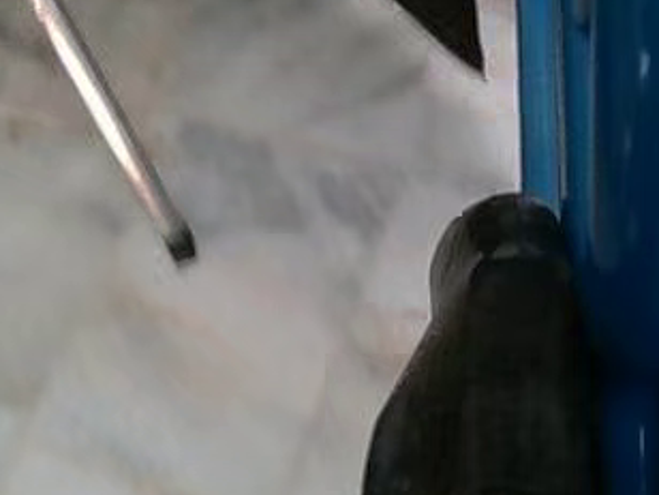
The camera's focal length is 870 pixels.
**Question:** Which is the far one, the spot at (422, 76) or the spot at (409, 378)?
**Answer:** spot at (422, 76)

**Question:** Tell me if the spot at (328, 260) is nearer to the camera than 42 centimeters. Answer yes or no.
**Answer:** no

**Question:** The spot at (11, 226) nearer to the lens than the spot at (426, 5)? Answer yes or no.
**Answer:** no

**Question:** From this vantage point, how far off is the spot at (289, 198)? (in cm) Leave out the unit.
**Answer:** 89.1

